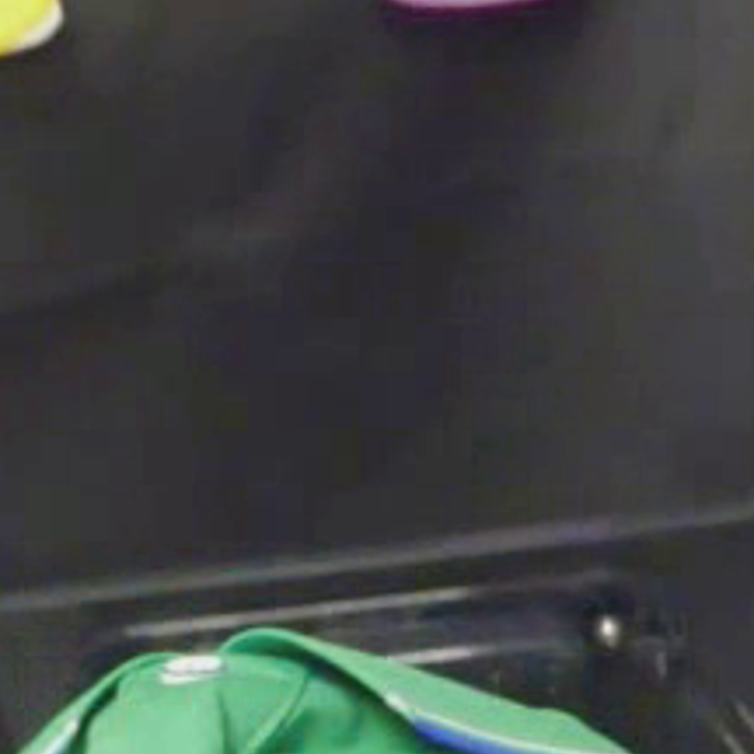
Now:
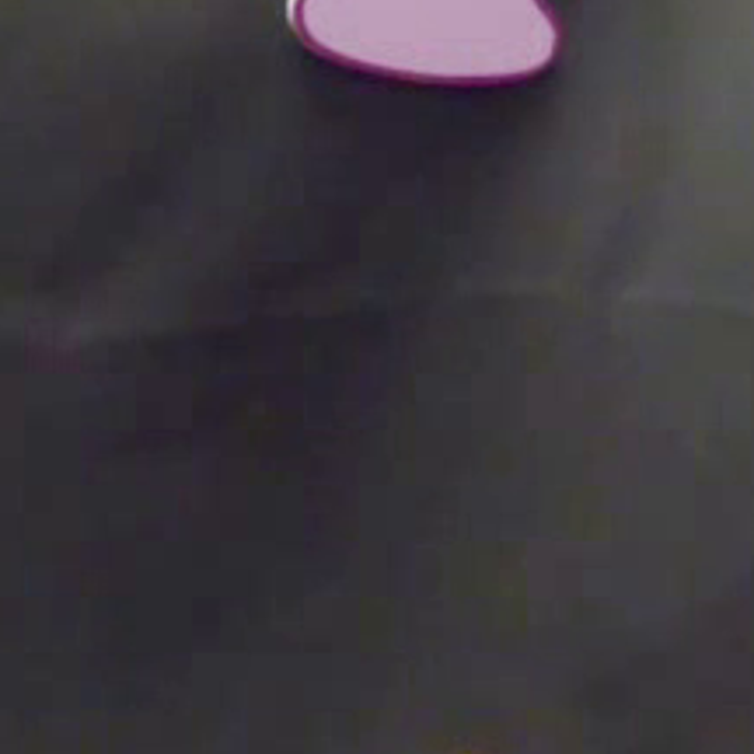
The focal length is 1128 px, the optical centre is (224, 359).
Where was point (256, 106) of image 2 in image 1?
[359, 49]
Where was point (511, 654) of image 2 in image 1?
[634, 447]
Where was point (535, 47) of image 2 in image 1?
out of view
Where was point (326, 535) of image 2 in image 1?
[474, 370]
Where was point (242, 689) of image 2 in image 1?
[429, 496]
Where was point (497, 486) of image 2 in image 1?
[601, 317]
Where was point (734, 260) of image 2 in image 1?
out of view
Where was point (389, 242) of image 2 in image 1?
[483, 142]
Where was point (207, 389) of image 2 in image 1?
[364, 271]
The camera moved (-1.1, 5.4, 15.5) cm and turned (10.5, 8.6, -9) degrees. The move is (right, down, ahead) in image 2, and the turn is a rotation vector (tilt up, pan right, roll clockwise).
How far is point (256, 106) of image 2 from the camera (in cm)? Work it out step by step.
Match in image 1: (359, 49)
Lens distortion: too large to triangulate
Estimated depth ≈ 49.5 cm
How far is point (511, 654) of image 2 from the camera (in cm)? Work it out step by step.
Match in image 1: (634, 447)
Lens distortion: too large to triangulate
Estimated depth ≈ 57.5 cm
